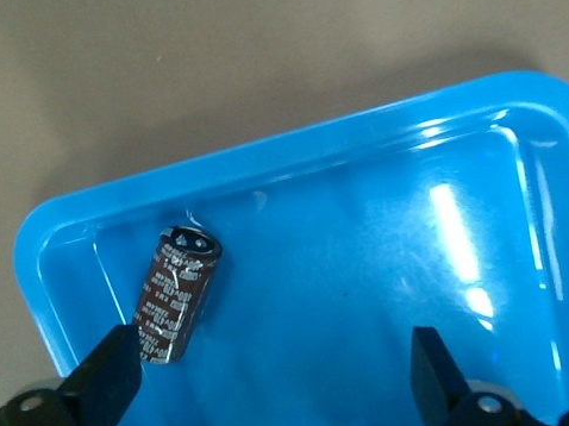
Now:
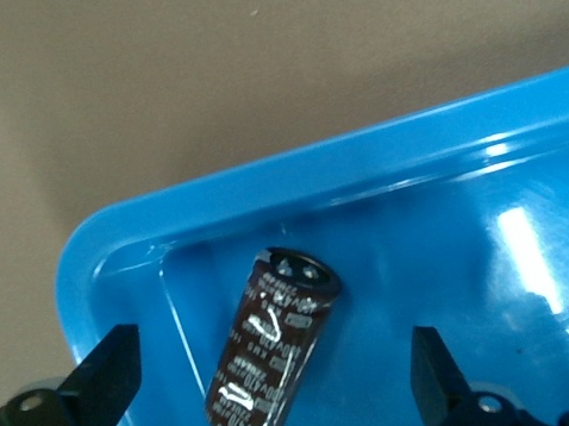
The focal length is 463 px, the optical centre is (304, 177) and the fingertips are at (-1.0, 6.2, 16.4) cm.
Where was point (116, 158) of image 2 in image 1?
[56, 161]
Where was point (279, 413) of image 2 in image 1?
[180, 339]
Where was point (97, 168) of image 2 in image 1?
[41, 168]
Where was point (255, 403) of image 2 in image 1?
[161, 333]
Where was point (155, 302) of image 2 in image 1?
[90, 265]
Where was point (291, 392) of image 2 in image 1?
[189, 324]
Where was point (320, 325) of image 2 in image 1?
[207, 278]
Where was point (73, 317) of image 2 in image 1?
[27, 279]
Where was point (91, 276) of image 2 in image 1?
[40, 248]
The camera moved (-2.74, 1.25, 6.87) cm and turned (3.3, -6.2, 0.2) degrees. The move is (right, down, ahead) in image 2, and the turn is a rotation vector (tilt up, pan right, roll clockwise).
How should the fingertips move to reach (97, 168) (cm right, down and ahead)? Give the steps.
In image 1: (41, 168)
Lens distortion: small
Without the rotation = (41, 168) rotated by (-3.3, 6.2, -0.2) degrees = (104, 195)
Shift in y = 195 − 168 = 27 px
Pixels from centre = 195 − 177 = 18 px
Depth = (focal length × move down − pixels from centre × move ahead) ÷ shift = (463 × 1.25 − 18 × 6.87) ÷ 27 = (578.75 − 123.66) ÷ 27 = 455.09 ÷ 27 = 16.9 cm
Right of the camera = (x − centre x) × depth ÷ focal length = (97 − 304) × 16.9 ÷ 463 = -7.6 cm
Down from the camera = (y − centre y) × depth ÷ focal length = (168 − 177) × 16.9 ÷ 463 = -0.3 cm
From the fingertips = (right, down, depth) − fingertips = (-7.6, -0.3, 16.9) − (-1.0, 6.2, 16.4) = (-6.6, -6.5, 0.5) cm
Would the fingertips close on that exact spot? no
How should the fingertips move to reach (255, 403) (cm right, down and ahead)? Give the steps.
In image 1: (161, 333)
Lens distortion: small
Without the rotation = (161, 333) rotated by (-3.3, 6.2, -0.2) degrees = (213, 359)
Shift in y = 359 − 403 = -44 px
Pixels from centre = 359 − 177 = 182 px
Depth = (focal length × move down − pixels from centre × move ahead) ÷ shift = (463 × 1.25 − 182 × 6.87) ÷ (-44) = (578.75 − 1250.34) ÷ (-44) = -671.59 ÷ (-44) = 15.3 cm
Right of the camera = (x − centre x) × depth ÷ focal length = (255 − 304) × 15.3 ÷ 463 = -1.6 cm
Down from the camera = (y − centre y) × depth ÷ focal length = (403 − 177) × 15.3 ÷ 463 = 7.5 cm
From the fingertips = (right, down, depth) − fingertips = (-1.6, 7.5, 15.3) − (-1.0, 6.2, 16.4) = (-0.6, 1.3, -1.1) cm
Would the fingertips close on that exact spot? maybe
